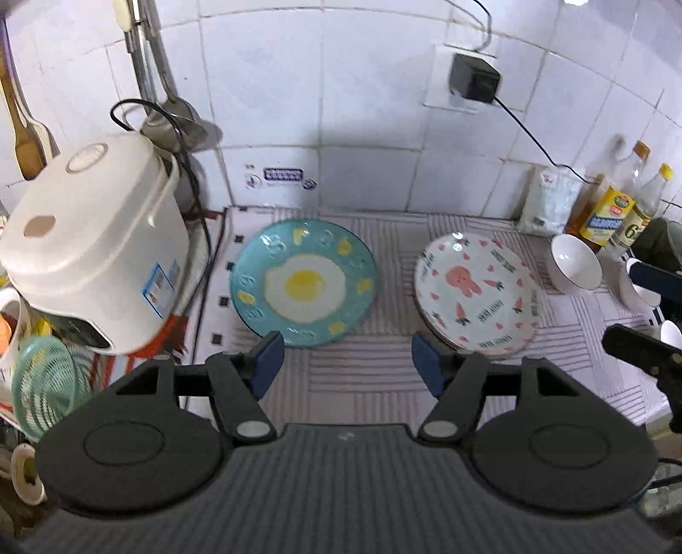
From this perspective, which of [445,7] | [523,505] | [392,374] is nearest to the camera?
[523,505]

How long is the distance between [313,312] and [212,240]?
0.214m

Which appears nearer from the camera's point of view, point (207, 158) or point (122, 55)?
point (122, 55)

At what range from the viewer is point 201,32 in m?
0.269

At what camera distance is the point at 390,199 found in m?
0.519

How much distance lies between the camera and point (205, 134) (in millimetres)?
397

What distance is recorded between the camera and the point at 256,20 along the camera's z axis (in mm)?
268

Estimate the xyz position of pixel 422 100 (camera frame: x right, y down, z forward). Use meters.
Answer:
(0.108, -0.234, 0.368)

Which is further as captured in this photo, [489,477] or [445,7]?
[445,7]

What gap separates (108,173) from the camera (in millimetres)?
308

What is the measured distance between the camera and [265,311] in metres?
0.424

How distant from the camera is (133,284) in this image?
10.99 inches

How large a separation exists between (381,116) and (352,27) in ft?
0.440

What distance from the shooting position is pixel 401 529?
3.7cm

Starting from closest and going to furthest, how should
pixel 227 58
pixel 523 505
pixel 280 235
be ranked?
pixel 523 505, pixel 227 58, pixel 280 235

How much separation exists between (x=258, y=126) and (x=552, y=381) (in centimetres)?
43.8

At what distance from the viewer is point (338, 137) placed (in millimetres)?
419

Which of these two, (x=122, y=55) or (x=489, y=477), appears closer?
(x=489, y=477)

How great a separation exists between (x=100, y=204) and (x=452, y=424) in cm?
38.7

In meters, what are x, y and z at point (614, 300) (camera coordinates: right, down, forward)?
(0.587, 0.053, 0.498)

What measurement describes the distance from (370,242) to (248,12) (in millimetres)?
398

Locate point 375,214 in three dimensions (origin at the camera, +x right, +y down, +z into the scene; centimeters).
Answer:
(6.0, -10.9, 54.9)

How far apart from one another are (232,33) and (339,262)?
35.7 centimetres
